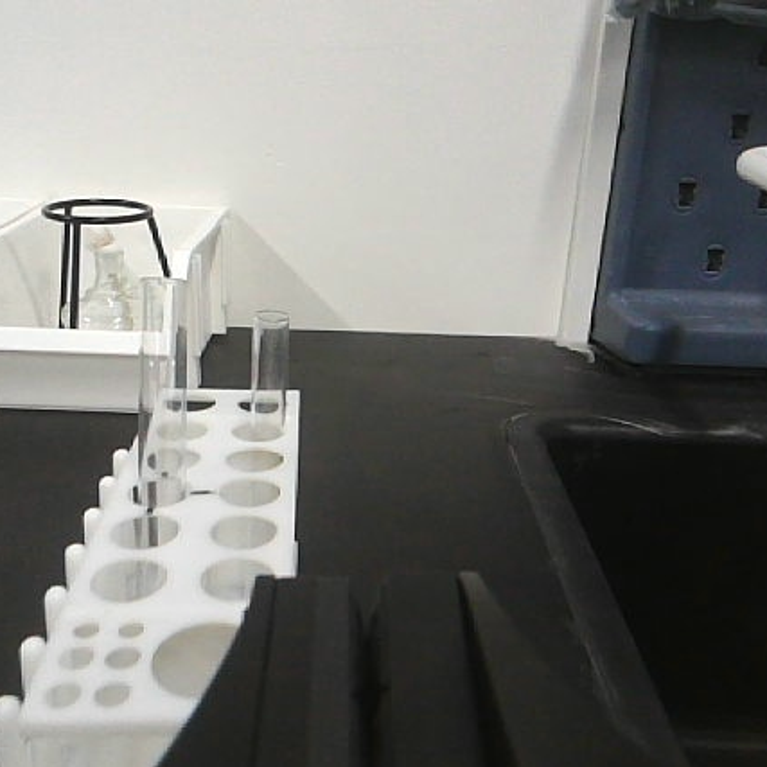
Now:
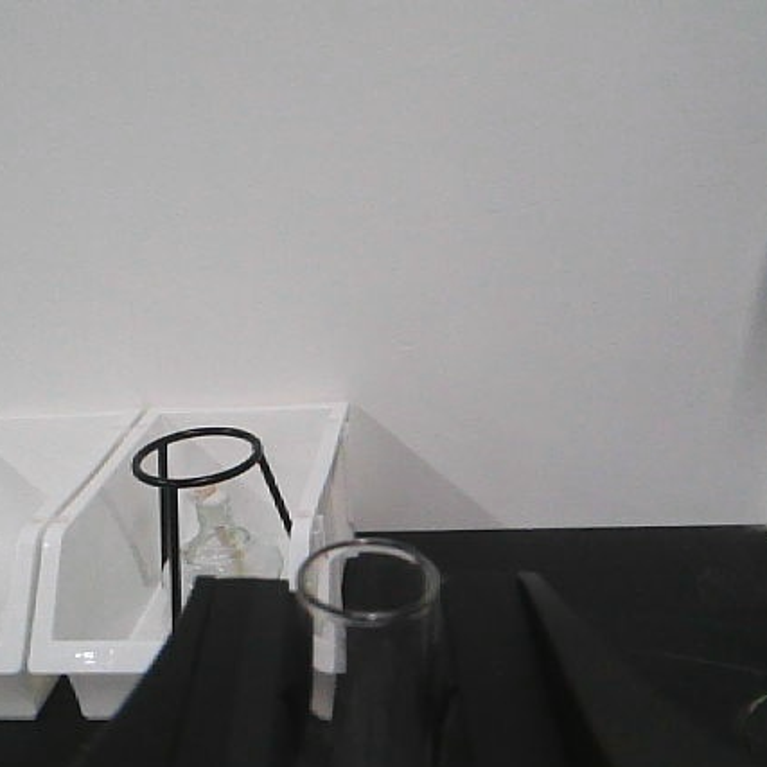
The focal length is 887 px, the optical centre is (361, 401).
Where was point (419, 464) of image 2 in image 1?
[284, 269]
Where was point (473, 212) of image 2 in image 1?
[340, 49]
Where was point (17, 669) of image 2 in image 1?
out of view
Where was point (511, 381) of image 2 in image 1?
[363, 201]
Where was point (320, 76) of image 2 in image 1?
out of view
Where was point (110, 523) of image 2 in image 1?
[18, 266]
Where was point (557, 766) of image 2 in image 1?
on the gripper
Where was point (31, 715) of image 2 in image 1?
out of view
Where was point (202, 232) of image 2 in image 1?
[112, 42]
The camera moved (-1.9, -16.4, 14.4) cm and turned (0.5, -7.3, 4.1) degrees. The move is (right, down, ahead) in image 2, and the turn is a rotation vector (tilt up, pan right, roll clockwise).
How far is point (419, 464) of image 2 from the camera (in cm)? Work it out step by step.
Same point in image 1: (284, 269)
Lens distortion: small
With the camera's turn undone = (284, 269) rotated by (-0.5, 7.3, -4.1) degrees = (388, 279)
Parallax in y = 279 - 464 = -185 px
Pixels from centre = 279 - 401 = -122 px
Depth = (focal length · move down - pixels from centre · move ahead) / parallax = (887 · (-16.4) - (-122) · 14.4) / (-185) = (-14546.8 - (-1756.8)) / (-185) = -12790 / (-185) = 69.1 cm
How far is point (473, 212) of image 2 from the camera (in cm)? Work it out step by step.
Same point in image 1: (340, 49)
Lens distortion: small
With the camera's turn undone = (340, 49) rotated by (-0.5, 7.3, -4.1) degrees = (428, 55)
Parallax in y = 55 - 212 = -157 px
Pixels from centre = 55 - 401 = -346 px
Depth = (focal length · move down - pixels from centre · move ahead) / parallax = (887 · (-16.4) - (-346) · 14.4) / (-157) = (-14546.8 - (-4982.4)) / (-157) = -9564.4 / (-157) = 60.9 cm
